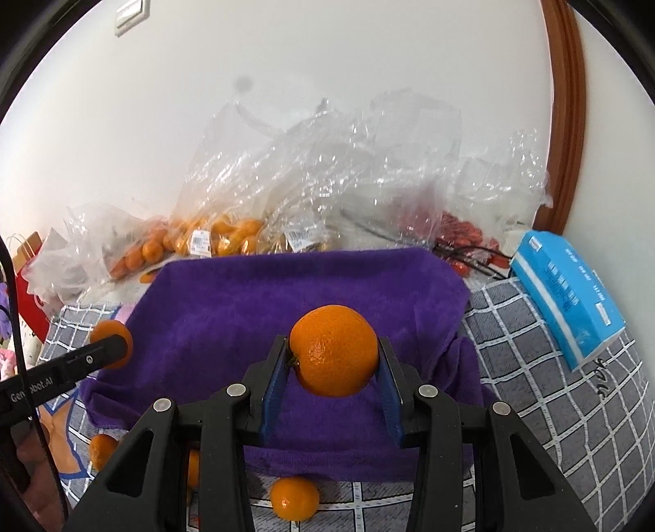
- depth difference (the spot at <516, 270> farther than the stem at <294, 361>): 138 millimetres
- depth difference (the spot at <318, 425> farther than the spot at <416, 443>): 99 millimetres
- depth difference (the spot at <362, 244> farther than the spot at <297, 358>): 195 millimetres
- the spot at <469, 291> range from camera: 228 millimetres
